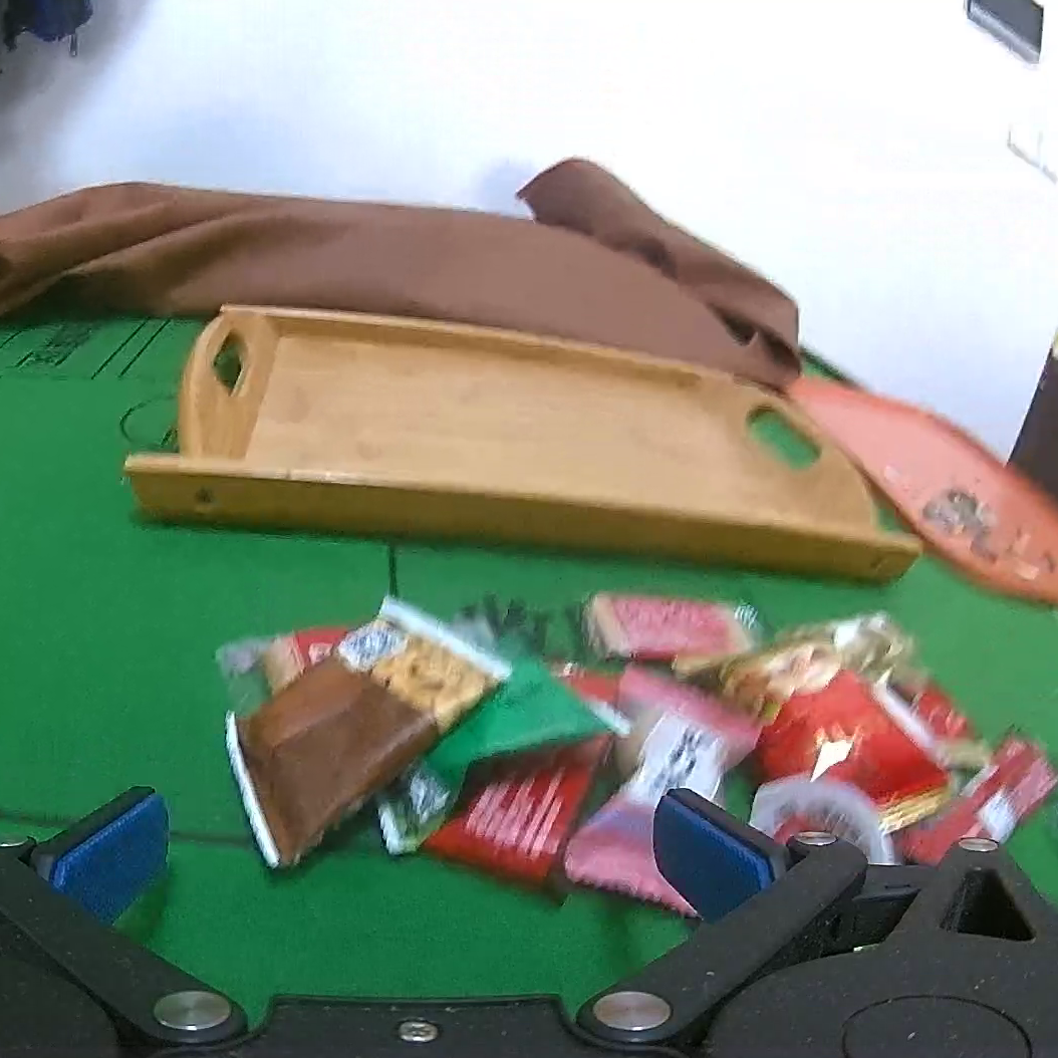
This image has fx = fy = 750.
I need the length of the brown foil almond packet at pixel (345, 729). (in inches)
2.9 inches
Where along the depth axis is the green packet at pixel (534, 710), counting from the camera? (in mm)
184 millimetres
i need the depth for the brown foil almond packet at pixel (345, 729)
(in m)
0.181 metres
